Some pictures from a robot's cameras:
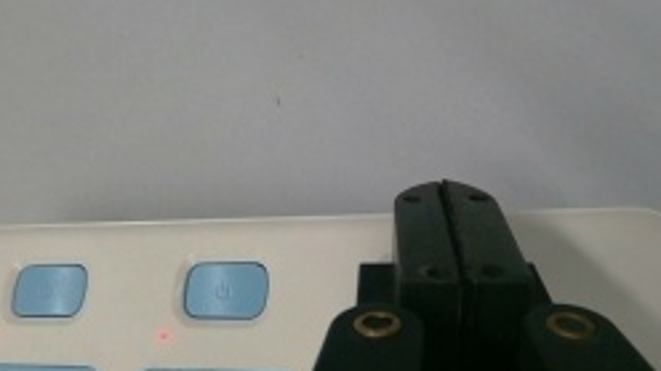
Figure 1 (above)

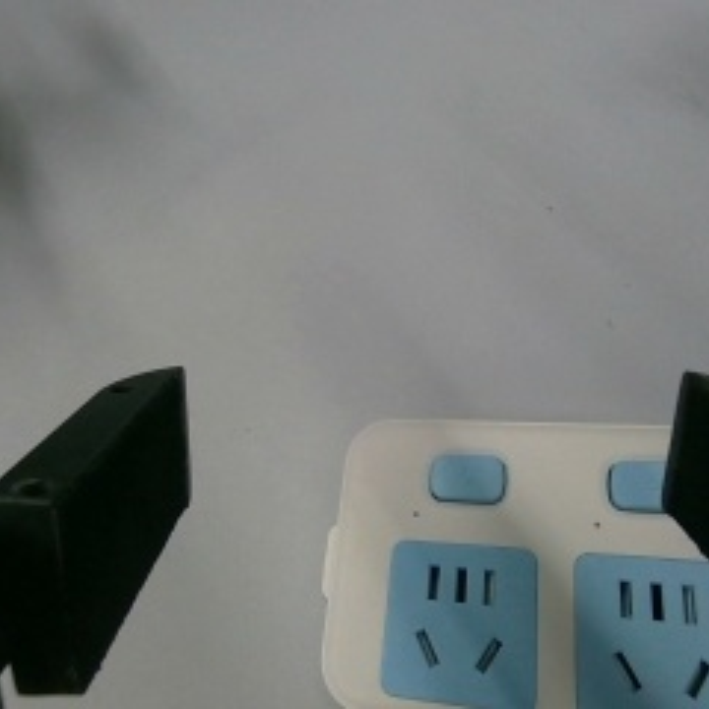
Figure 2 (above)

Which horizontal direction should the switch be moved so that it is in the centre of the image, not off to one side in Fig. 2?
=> left
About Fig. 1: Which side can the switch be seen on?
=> left
